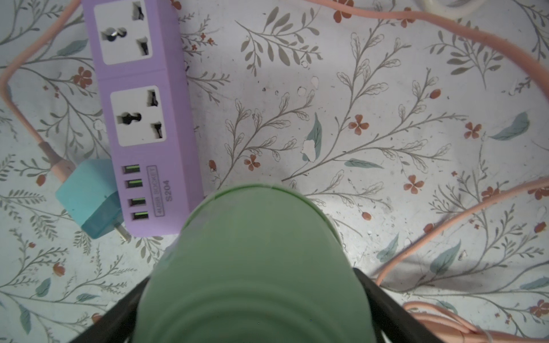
extra depth of the spot at pixel column 65, row 96 over the spot at pixel column 127, row 60 - 0.039 meters
straight-line distance the spot at pixel column 148, row 147 to the spot at pixel column 476, row 246 - 0.250 meters
the spot at pixel column 476, row 246 z distance from camera - 0.147 meters
the spot at pixel column 95, row 107 vs the spot at pixel column 148, row 147 nearer - the spot at pixel column 148, row 147
the spot at pixel column 65, row 96–the spot at pixel column 75, row 151 distance - 0.043 meters
the spot at pixel column 127, row 60 to the spot at pixel column 96, row 90 straight line - 0.062 meters
